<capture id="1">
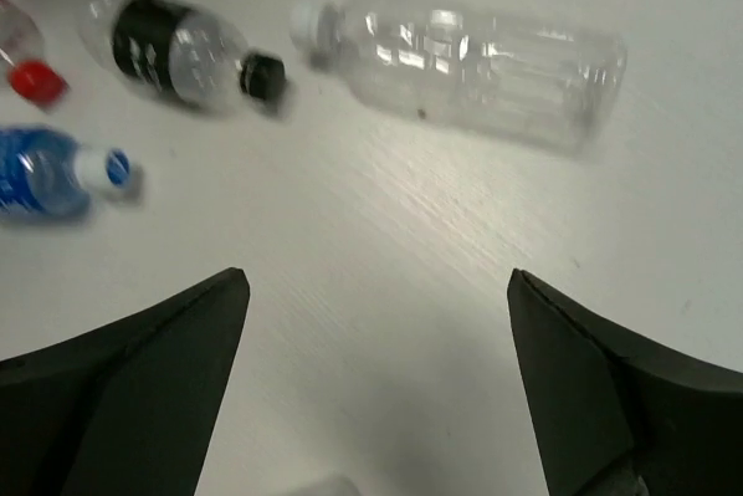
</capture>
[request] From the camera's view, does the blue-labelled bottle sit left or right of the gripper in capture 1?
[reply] left
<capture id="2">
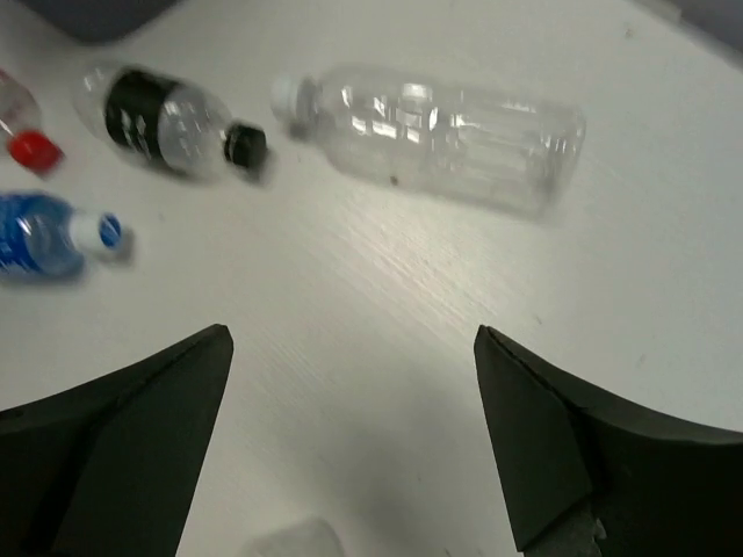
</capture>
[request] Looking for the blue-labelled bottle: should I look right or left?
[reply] left
